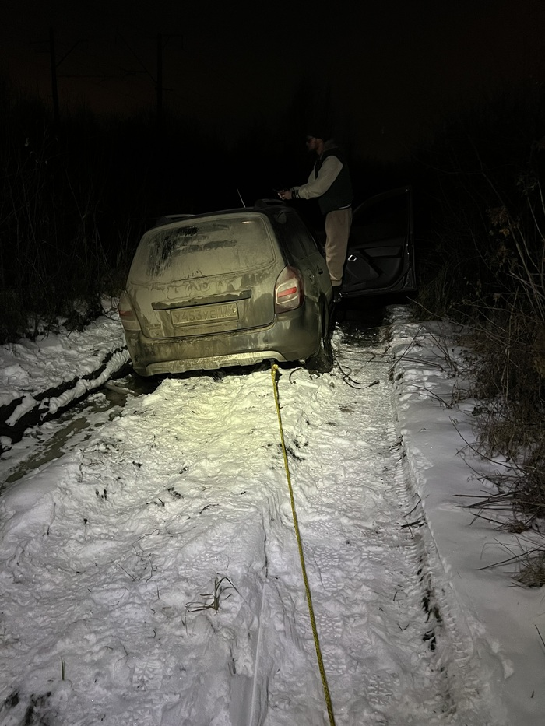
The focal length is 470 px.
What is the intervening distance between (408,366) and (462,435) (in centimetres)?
165

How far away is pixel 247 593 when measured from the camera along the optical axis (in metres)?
2.46

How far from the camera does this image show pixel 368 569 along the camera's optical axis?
266 centimetres

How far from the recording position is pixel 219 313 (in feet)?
14.1

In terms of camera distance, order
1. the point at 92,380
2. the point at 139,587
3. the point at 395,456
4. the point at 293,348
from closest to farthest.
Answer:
the point at 139,587
the point at 395,456
the point at 293,348
the point at 92,380

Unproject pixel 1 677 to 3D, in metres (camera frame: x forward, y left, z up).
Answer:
(2.11, 1.22, -1.41)

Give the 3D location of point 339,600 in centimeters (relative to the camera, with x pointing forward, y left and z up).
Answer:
(249, -35, -126)

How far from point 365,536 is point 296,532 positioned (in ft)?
1.42

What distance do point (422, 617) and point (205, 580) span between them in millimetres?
1131

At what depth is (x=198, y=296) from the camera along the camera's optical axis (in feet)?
14.0

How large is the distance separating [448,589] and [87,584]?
75.9 inches

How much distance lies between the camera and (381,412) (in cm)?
442

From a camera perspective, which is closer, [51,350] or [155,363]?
[155,363]

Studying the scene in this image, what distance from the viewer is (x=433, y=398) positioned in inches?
172

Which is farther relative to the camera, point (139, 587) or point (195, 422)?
point (195, 422)

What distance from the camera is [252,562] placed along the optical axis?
2.66 metres

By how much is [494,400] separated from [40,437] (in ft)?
12.9

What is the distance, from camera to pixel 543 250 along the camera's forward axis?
338 centimetres

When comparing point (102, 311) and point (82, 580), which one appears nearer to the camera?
point (82, 580)

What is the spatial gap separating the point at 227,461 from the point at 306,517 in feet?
2.68

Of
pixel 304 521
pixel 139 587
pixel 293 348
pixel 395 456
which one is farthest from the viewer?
pixel 293 348

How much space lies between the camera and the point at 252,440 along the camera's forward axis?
3883mm

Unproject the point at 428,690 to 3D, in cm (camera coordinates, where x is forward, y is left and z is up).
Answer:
(203, -67, -142)
